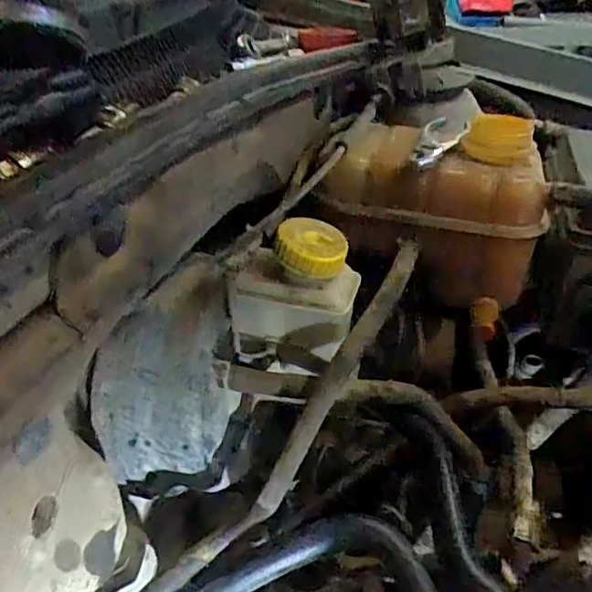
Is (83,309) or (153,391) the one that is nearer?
(83,309)

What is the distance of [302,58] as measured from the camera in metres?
0.535

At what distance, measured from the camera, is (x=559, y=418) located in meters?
0.532

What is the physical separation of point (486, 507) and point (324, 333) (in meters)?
0.207

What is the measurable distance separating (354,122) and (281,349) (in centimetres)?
24.5

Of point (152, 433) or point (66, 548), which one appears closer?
point (66, 548)

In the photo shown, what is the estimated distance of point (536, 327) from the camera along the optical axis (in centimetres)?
54.3

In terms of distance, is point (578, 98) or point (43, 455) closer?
point (43, 455)

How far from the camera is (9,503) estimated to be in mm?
331

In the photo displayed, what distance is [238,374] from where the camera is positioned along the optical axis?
0.433 meters

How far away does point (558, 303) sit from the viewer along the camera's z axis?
519 mm

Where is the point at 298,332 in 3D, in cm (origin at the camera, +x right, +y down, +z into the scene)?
(0.2, 2.7, 42.9)

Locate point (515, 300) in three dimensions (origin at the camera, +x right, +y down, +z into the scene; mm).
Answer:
(193, 4, 510)

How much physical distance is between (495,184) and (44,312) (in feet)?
1.138

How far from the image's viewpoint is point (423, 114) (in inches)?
24.65

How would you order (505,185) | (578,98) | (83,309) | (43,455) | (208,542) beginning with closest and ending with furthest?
(83,309)
(43,455)
(208,542)
(505,185)
(578,98)

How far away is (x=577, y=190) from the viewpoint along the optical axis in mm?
451

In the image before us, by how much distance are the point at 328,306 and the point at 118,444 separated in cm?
19.1

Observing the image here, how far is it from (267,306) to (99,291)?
157 mm

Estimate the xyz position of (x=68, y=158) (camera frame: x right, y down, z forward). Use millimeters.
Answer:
(-102, -62, 261)

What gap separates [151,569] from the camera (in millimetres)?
468

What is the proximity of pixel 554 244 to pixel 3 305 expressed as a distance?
418mm

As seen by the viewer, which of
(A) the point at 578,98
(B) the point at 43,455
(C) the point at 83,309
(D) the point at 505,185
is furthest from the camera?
(A) the point at 578,98
